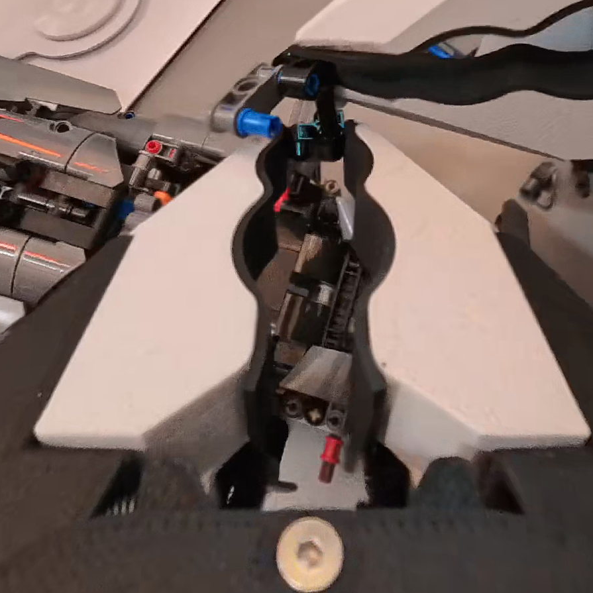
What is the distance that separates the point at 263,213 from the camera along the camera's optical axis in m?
0.102

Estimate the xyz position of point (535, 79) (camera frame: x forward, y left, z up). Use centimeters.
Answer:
(10.6, -5.1, 4.7)

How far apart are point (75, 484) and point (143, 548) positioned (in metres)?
0.014

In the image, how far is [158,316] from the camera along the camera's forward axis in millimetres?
81

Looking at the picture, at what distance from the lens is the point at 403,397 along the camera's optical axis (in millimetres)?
72

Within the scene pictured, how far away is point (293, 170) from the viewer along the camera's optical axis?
213mm

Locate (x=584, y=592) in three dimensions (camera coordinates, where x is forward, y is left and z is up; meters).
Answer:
(0.053, -0.025, -0.025)

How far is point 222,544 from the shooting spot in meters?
0.056

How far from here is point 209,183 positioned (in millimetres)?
106

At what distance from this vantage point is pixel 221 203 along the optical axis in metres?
0.101

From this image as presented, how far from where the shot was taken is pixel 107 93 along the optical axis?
0.700 feet

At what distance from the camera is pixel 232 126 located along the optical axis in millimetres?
110

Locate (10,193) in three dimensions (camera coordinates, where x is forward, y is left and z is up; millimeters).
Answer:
(196, 106, 40)

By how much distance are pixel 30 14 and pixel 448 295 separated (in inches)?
14.58
